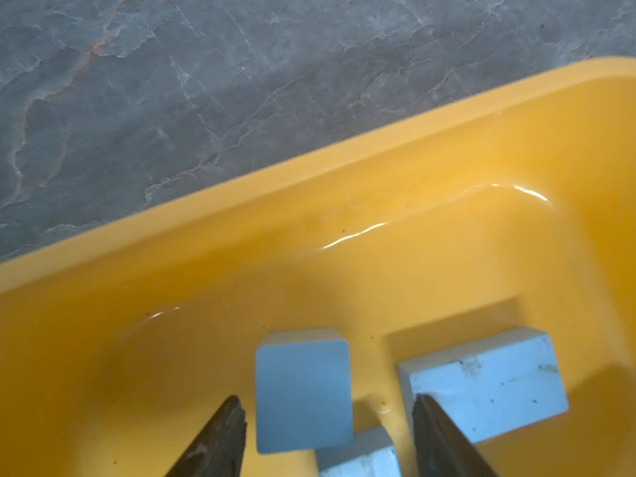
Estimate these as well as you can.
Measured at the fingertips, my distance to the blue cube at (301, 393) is 0.9 centimetres.
